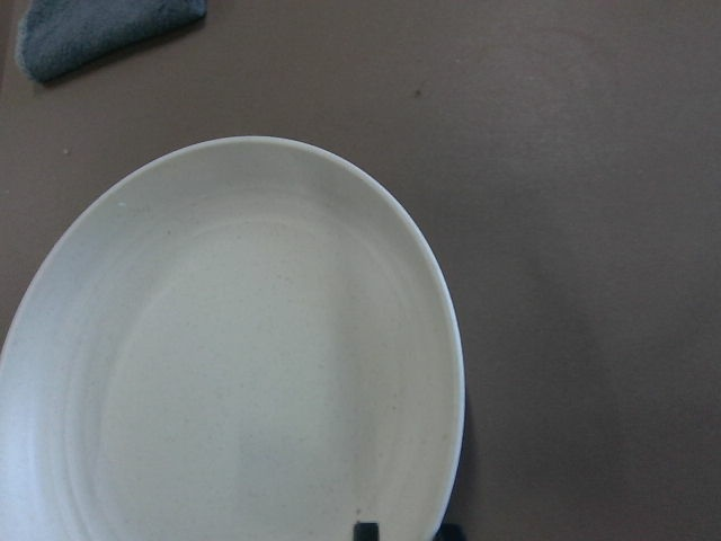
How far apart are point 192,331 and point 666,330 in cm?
17.8

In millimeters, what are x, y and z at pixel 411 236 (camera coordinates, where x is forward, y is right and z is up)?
(177, 17, 11)

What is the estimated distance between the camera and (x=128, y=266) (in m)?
0.228

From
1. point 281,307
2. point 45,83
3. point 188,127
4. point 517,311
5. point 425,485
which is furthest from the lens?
point 45,83

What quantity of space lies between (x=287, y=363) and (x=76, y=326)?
3.98 inches

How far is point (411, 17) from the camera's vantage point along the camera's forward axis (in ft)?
0.764

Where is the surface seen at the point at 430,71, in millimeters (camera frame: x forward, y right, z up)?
(222, 29, 84)

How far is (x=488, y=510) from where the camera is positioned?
0.170m

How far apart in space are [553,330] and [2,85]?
35.0cm

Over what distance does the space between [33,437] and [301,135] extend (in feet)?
0.568

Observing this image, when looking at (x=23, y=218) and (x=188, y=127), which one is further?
(x=23, y=218)

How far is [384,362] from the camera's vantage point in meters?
0.184

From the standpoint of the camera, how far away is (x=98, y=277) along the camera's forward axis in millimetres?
227

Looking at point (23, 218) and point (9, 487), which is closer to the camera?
point (9, 487)

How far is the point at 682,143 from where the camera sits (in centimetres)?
18.0

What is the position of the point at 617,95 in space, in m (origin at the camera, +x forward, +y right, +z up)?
(0.193, 0.095, 0.064)

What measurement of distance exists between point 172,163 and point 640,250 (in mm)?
177

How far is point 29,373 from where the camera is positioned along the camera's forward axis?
0.222 m

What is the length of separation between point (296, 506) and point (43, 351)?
130mm

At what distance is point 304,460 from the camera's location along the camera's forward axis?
0.622 ft

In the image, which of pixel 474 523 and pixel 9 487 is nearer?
pixel 474 523

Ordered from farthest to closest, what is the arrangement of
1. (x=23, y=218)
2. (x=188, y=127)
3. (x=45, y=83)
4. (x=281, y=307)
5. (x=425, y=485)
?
(x=45, y=83), (x=23, y=218), (x=188, y=127), (x=281, y=307), (x=425, y=485)

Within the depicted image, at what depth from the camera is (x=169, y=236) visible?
22.5cm
